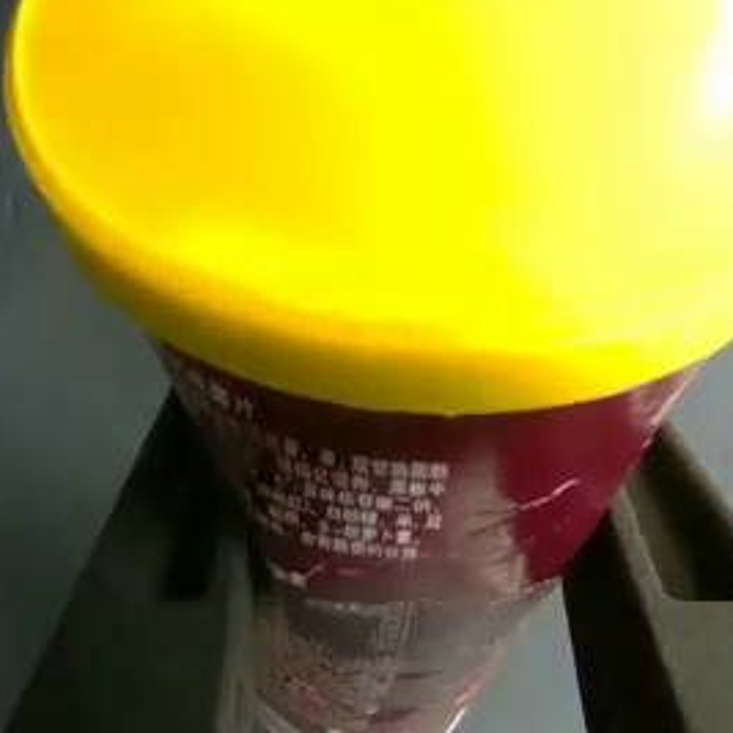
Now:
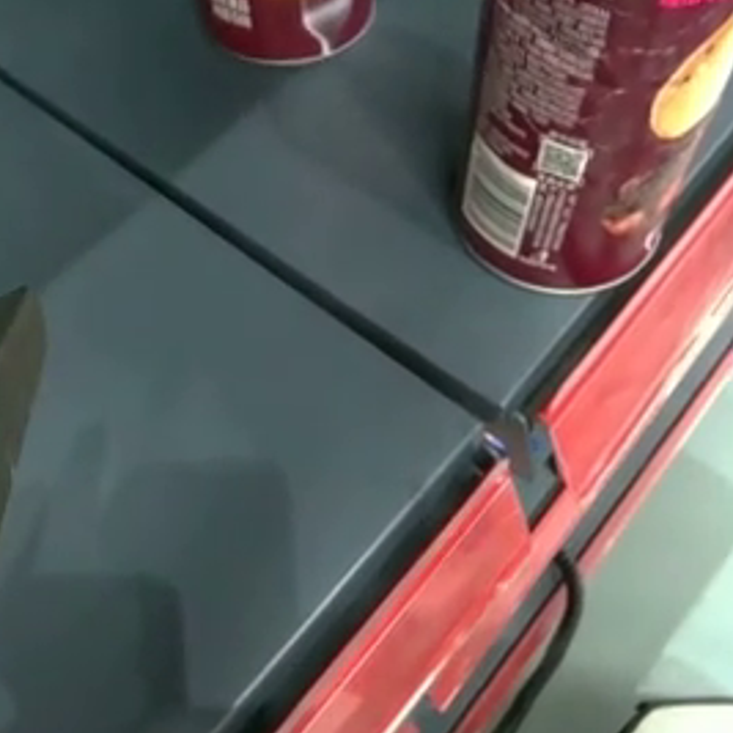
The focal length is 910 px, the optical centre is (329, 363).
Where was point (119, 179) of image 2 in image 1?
out of view
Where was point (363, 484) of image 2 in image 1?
out of view
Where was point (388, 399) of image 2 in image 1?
out of view
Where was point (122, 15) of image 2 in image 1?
out of view
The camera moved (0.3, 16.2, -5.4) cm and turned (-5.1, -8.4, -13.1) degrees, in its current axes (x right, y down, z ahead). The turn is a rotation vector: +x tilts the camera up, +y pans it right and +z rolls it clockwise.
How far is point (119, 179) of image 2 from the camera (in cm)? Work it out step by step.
Match in image 1: out of view, so can't triangulate
Depth: about 31.0 cm
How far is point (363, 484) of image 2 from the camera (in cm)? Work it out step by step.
Match in image 1: out of view, so can't triangulate
Depth: about 25.0 cm
